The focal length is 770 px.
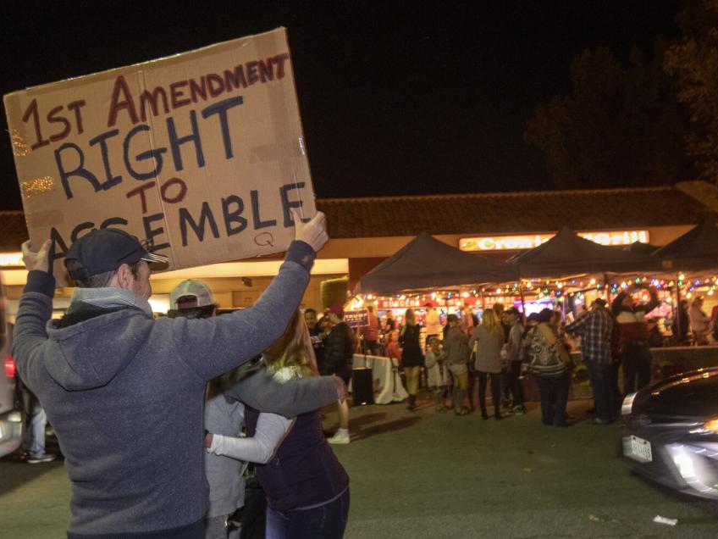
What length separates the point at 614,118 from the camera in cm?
3494

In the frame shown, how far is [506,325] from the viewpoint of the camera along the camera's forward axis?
1569cm

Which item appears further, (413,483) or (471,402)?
(471,402)

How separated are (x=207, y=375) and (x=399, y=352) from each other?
49.1ft

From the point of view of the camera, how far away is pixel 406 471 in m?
8.53

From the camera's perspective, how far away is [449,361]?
43.3ft

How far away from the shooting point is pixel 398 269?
45.0ft

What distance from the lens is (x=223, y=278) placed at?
24894mm

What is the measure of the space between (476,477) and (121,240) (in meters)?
6.57

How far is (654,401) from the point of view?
677 cm

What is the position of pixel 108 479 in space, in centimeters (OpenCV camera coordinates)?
(-66, 56, 205)

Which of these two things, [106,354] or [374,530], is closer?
[106,354]

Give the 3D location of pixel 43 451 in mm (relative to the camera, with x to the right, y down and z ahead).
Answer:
(-4143, 2386, 10134)

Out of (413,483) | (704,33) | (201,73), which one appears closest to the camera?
(201,73)

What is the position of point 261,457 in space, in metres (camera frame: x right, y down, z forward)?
(-0.39, 0.75, 3.09)

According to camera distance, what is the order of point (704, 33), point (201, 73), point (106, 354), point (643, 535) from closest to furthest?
point (106, 354), point (201, 73), point (643, 535), point (704, 33)

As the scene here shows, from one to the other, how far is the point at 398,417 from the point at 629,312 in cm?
419

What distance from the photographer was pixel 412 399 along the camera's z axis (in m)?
14.2

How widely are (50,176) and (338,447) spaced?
24.5ft

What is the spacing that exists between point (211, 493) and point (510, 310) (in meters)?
10.6

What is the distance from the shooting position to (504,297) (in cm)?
1936

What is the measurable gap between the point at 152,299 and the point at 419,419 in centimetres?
720

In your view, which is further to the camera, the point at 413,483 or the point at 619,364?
the point at 619,364
